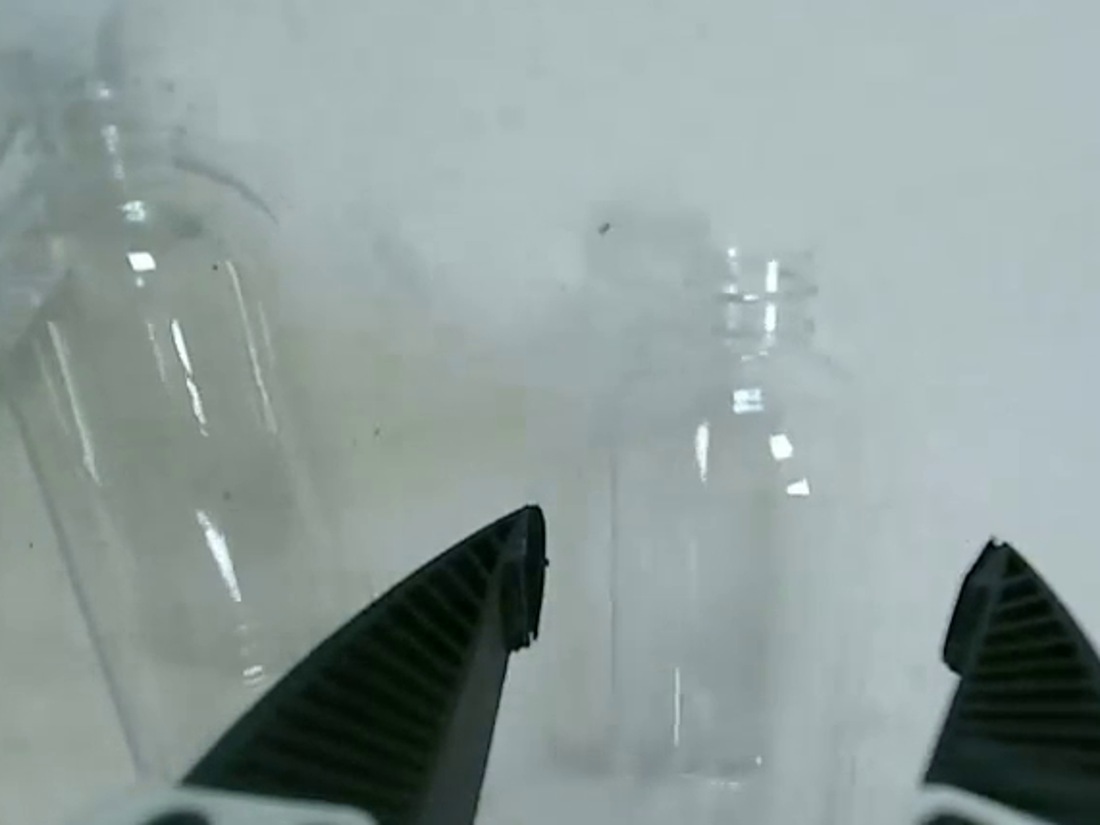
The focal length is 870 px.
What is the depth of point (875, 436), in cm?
16.2
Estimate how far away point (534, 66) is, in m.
0.145
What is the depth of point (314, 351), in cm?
15.3
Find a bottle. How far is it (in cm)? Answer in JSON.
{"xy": [131, 278], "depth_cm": 14.9}
